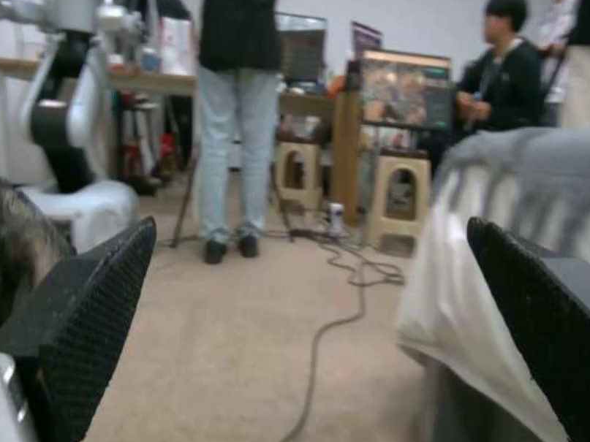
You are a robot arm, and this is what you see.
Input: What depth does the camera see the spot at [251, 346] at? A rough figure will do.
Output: Around 104 centimetres.
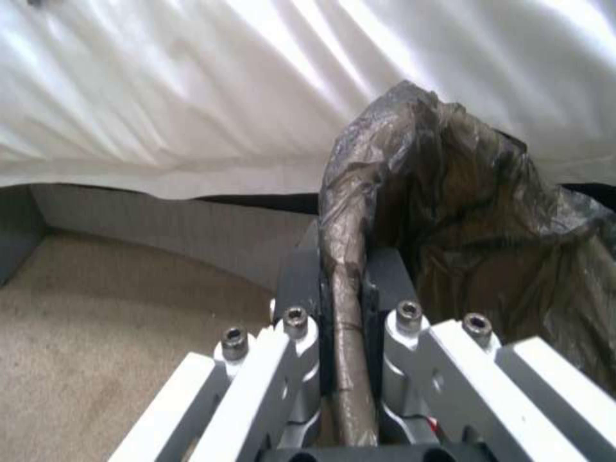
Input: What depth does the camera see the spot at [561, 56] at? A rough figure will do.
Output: Around 27 centimetres.
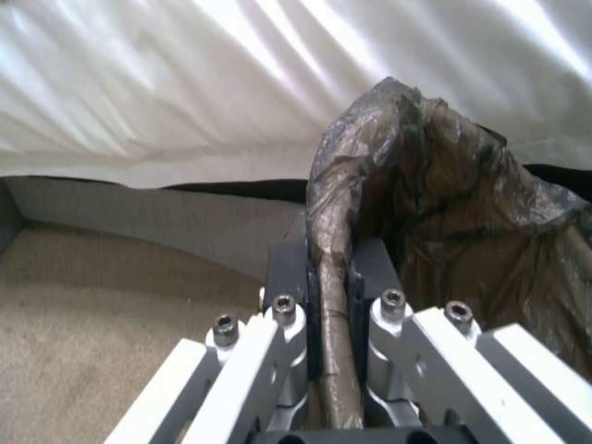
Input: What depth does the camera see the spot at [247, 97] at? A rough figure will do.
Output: Around 32 centimetres.
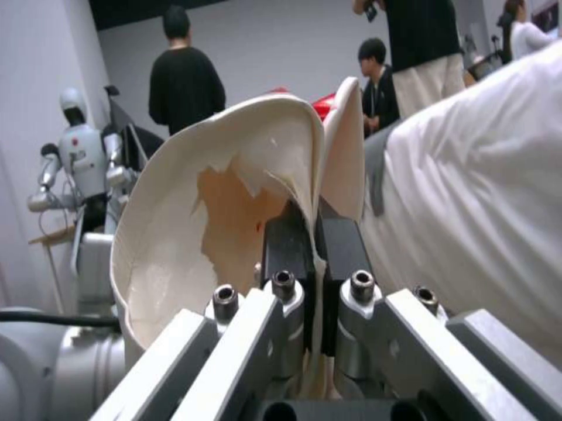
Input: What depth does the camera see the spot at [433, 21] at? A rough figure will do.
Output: Around 122 centimetres.
